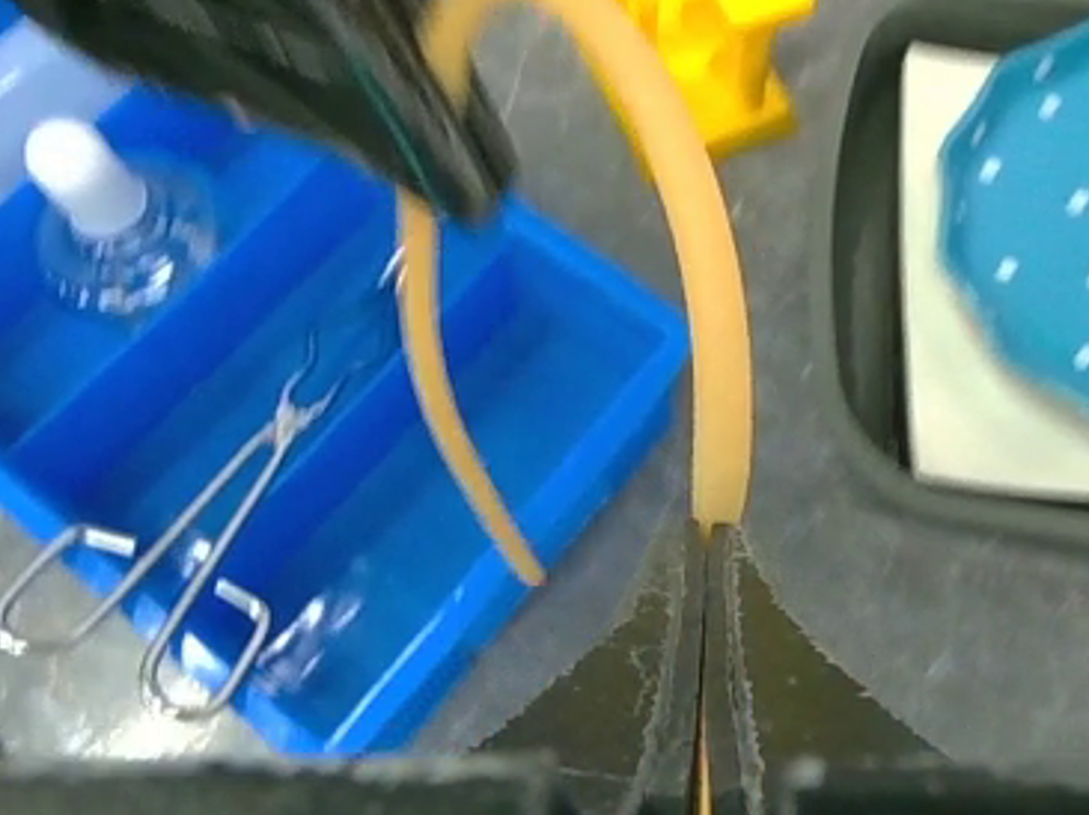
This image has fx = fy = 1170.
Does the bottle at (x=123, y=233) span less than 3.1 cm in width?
No.

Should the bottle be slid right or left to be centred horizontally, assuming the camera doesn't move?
right

